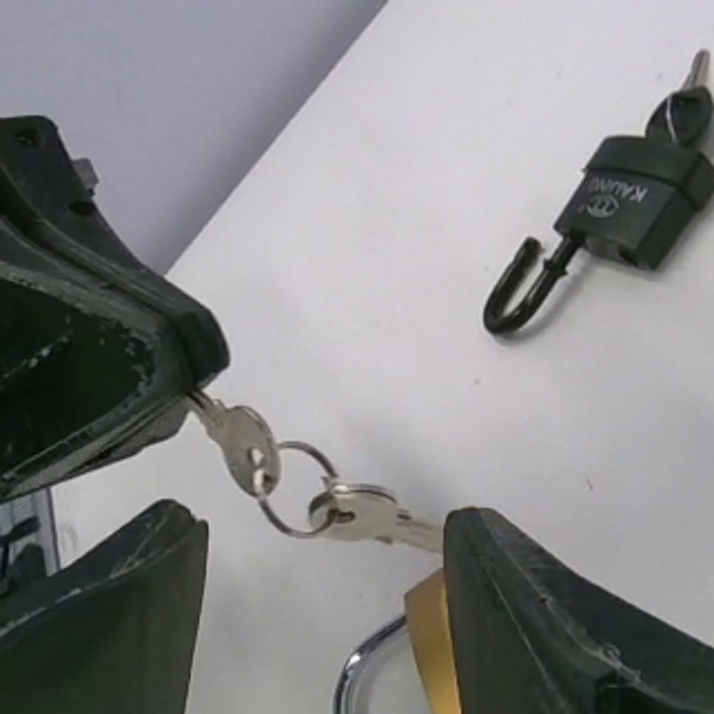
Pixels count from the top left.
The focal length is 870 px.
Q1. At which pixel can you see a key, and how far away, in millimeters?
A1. column 233, row 444, 176 millimetres

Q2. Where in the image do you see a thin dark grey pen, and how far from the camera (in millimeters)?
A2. This photo doesn't show any thin dark grey pen.

